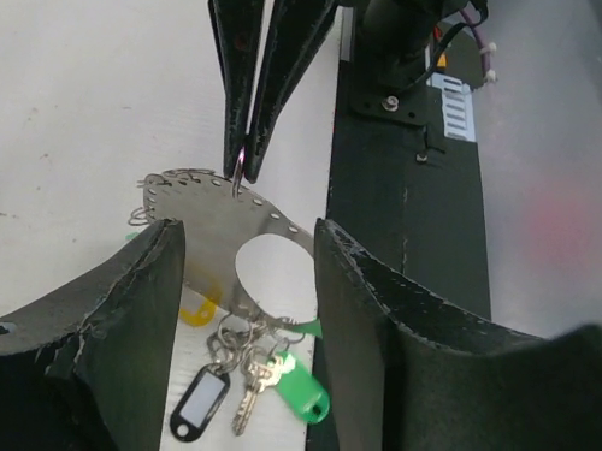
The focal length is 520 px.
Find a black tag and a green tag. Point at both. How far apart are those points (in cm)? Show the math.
Black tag: at (198, 405), depth ≈ 31.9 cm
Green tag: at (304, 393), depth ≈ 33.1 cm
Difference in the image plane ≈ 6.6 cm
Depth difference = 33.1 − 31.9 = 1.2 cm
Total distance = √(difference in the image plane² + depth difference²) = √(6.6² + 1.2²) = 6.7 cm
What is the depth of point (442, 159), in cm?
44.7
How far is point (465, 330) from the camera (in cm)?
7.2
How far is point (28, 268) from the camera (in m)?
0.34
